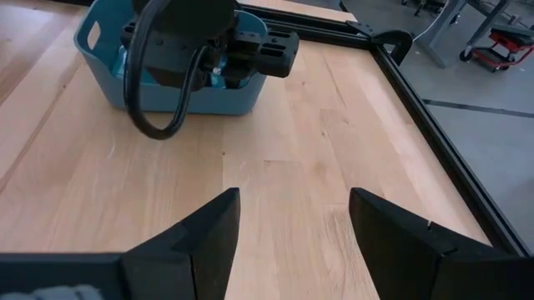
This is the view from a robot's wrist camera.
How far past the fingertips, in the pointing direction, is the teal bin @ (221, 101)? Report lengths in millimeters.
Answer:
222 mm
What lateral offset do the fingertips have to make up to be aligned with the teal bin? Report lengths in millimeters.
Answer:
Left by 66 mm
